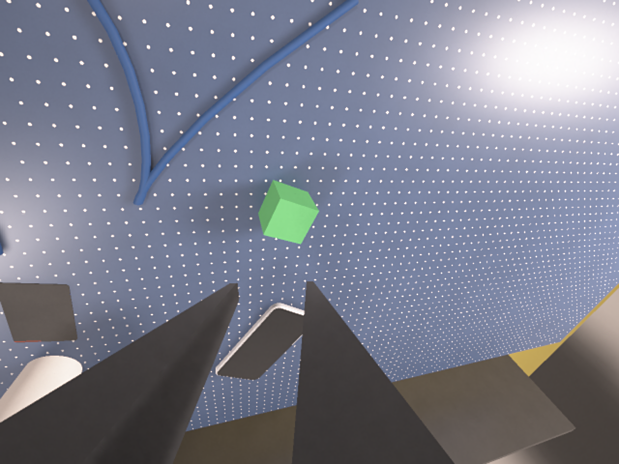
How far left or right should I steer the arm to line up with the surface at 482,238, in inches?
right 10.6

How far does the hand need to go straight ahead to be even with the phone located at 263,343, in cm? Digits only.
22.9

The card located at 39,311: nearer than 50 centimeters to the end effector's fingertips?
yes

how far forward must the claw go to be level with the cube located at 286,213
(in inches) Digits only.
5.1

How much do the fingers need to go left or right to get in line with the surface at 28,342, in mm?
left 287

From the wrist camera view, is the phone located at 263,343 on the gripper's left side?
yes

